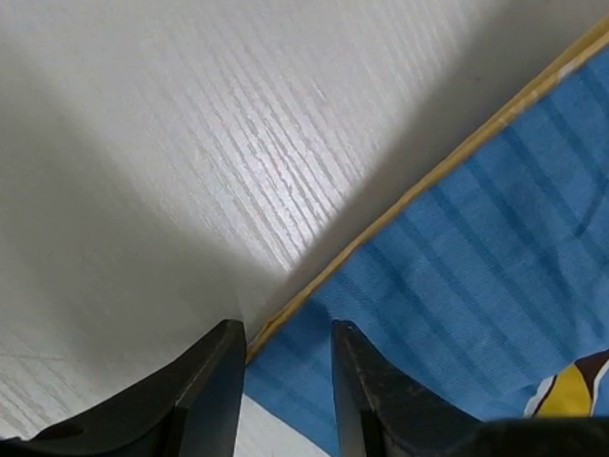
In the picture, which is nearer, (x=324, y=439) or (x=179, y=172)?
(x=179, y=172)

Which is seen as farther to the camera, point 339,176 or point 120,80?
point 339,176

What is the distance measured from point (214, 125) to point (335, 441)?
10.5 centimetres

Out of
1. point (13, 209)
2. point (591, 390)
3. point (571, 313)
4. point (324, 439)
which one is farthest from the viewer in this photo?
point (591, 390)

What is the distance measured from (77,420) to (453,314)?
10.5cm

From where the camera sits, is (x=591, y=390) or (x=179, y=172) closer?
(x=179, y=172)

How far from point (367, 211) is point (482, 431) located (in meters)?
0.123

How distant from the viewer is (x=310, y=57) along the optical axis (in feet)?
0.454

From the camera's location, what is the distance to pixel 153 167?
12.9 cm

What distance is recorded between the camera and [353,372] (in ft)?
0.327

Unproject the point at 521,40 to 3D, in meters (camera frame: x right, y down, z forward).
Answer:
(0.064, -0.055, 0.162)

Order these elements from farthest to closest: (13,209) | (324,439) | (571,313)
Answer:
(324,439) > (571,313) > (13,209)

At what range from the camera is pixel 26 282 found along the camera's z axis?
0.408 ft

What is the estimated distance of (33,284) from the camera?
125 millimetres

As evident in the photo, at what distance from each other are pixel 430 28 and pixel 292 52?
0.041 m

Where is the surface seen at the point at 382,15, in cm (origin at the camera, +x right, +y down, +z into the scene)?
(2.0, -5.5, 14.3)

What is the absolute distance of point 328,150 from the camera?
0.146 m

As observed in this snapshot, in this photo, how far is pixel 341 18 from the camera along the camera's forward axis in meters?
0.139

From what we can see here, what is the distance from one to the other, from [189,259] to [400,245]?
56 millimetres

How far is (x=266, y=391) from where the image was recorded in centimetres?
15.5

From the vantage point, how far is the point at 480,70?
0.159m

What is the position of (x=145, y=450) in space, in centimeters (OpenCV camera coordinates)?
(-1.9, 2.7, 6.4)

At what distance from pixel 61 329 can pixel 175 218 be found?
1.53 inches
